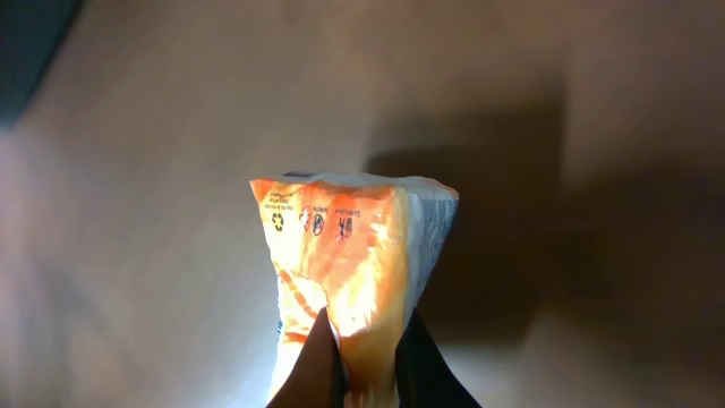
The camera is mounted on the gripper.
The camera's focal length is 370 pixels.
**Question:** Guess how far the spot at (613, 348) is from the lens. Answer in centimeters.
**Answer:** roughly 10.1 cm

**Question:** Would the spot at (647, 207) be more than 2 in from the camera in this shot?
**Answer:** yes

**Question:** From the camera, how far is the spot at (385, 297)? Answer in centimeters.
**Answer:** roughly 7.2 cm

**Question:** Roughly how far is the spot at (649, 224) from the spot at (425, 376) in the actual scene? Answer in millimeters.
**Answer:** roughly 79 mm

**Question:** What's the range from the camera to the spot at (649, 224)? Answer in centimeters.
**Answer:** roughly 9.7 cm

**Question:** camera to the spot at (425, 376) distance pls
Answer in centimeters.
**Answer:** roughly 6.2 cm

